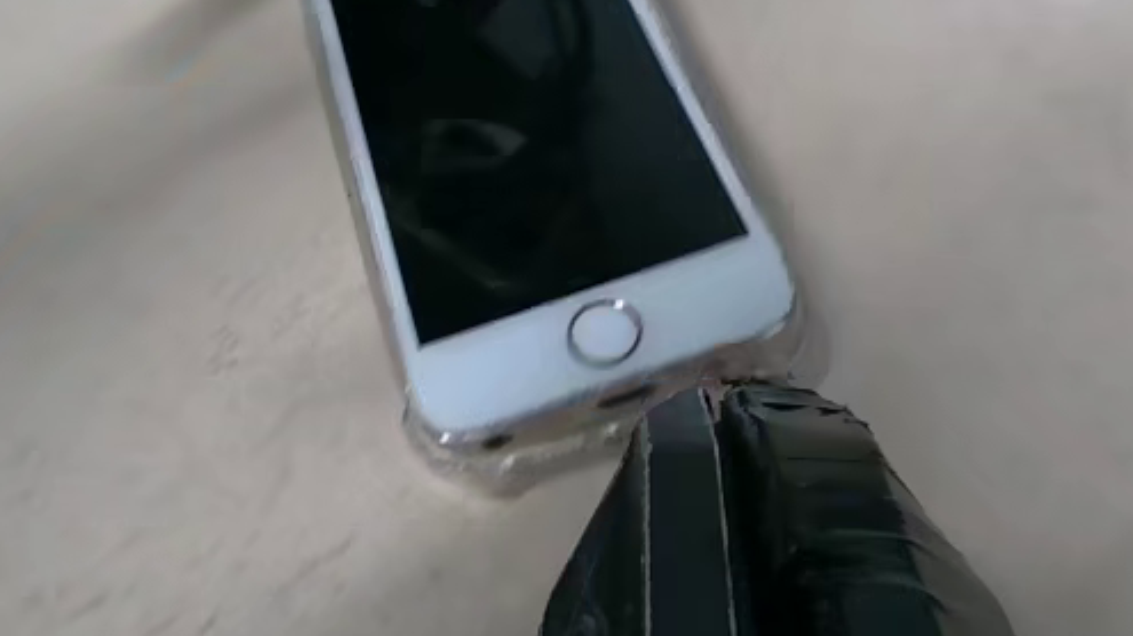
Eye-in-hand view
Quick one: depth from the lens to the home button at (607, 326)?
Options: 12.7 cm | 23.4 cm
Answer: 12.7 cm
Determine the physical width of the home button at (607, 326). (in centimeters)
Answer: 1.0 cm
